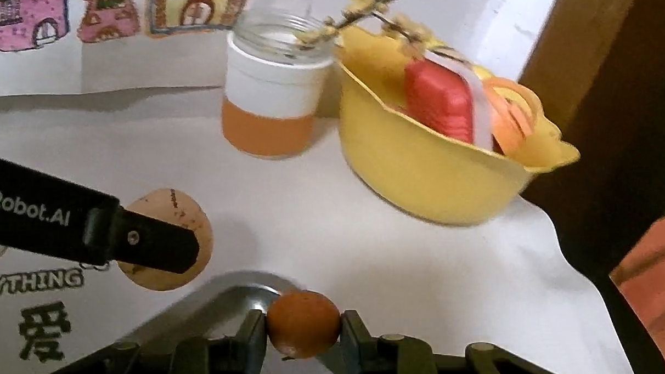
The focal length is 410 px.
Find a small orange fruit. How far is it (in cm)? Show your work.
Position in the image: (303, 323)
Endpoints: (303, 290), (303, 358)
Span in the image = 358 − 290 = 68 px
True span ≈ 2.4 cm
Distance = focal length × true span / span in the image = 410 × 2.4 / 68 = 14.5 cm
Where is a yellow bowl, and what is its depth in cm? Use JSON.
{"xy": [418, 168], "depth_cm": 27.7}
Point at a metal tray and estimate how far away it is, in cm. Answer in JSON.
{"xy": [243, 292], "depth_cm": 23.7}
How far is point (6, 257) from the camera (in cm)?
21.5
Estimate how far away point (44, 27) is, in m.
0.246
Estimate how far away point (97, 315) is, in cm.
21.0
